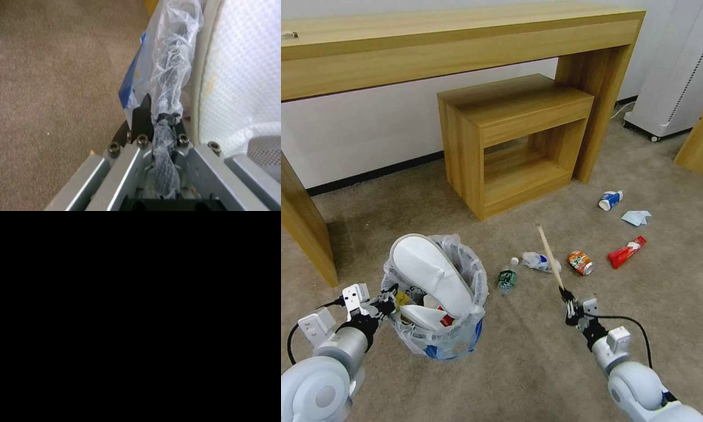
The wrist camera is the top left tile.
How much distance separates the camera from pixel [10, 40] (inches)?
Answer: It's 16.3 in away.
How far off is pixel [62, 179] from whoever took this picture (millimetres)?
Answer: 345 mm, roughly.
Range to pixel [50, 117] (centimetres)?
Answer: 38.6 cm or so.
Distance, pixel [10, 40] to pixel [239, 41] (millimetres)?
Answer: Roughly 563 mm in a straight line.
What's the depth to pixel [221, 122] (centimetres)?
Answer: 12.9 cm, roughly.
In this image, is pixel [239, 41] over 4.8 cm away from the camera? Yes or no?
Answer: Yes.
